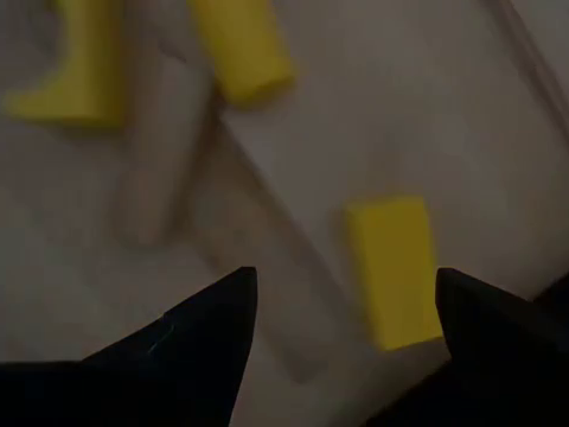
is the yellow block at (392, 269) nearer to camera compared to point (240, 358) Answer: No.
Between point (477, 268) and the yellow block at (392, 269), what's the distance in meters? Digits only. Answer: 0.064
Determine the distance from point (240, 358) to point (266, 221). Use meters. Digits only. Answer: 0.094
